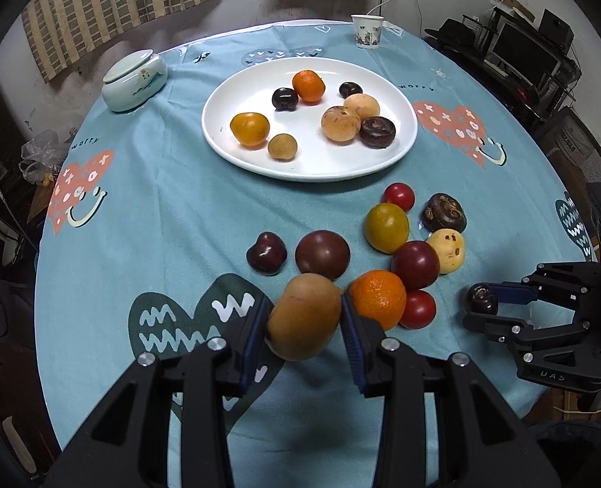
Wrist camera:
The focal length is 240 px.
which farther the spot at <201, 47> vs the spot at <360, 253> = spot at <201, 47>
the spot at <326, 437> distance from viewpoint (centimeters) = 13.7
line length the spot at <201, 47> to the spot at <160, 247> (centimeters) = 52.4
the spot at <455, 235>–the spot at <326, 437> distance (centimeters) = 19.1
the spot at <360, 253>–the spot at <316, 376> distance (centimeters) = 10.6
